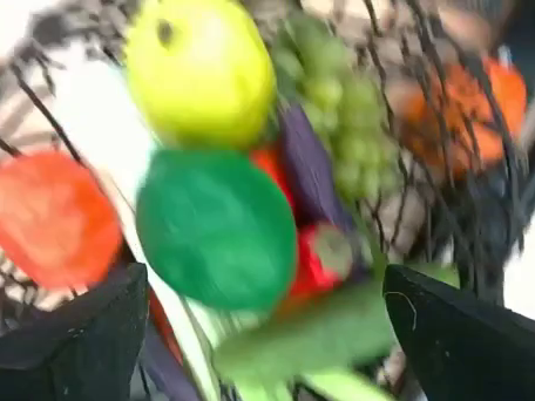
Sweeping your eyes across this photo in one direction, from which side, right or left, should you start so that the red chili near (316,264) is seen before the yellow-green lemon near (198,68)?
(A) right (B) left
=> (A) right
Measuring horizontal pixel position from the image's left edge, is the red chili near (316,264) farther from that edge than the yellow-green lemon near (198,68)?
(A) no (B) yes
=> (B) yes
